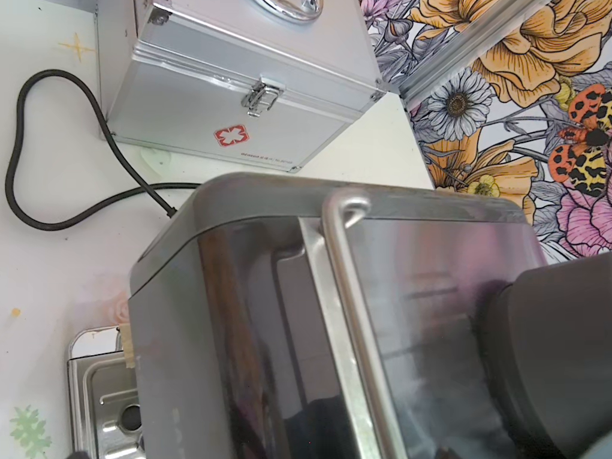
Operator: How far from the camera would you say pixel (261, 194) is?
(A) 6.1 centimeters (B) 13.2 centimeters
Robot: (B) 13.2 centimeters
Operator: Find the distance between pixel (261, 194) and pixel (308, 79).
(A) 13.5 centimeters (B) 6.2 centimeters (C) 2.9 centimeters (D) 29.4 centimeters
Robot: (D) 29.4 centimeters
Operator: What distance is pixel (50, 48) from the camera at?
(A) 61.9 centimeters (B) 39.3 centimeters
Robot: (B) 39.3 centimeters
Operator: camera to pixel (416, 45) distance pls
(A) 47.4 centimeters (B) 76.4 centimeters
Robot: (B) 76.4 centimeters
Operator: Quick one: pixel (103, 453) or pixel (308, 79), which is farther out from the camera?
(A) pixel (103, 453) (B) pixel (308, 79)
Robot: (B) pixel (308, 79)
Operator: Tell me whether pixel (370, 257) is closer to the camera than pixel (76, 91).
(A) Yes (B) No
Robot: (A) Yes
